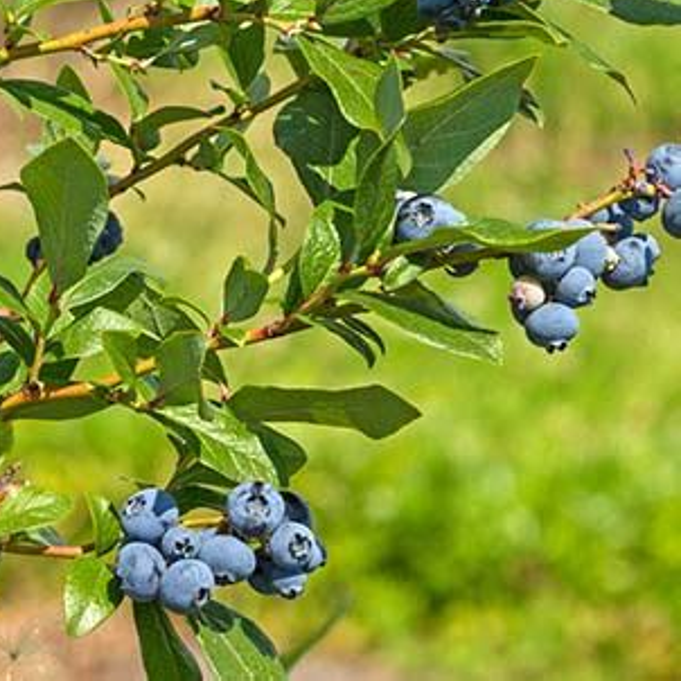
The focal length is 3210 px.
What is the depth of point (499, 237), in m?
0.800
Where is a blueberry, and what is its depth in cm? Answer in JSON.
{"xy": [425, 217], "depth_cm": 83.2}
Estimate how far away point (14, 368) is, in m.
0.910
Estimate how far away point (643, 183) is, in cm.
87.2
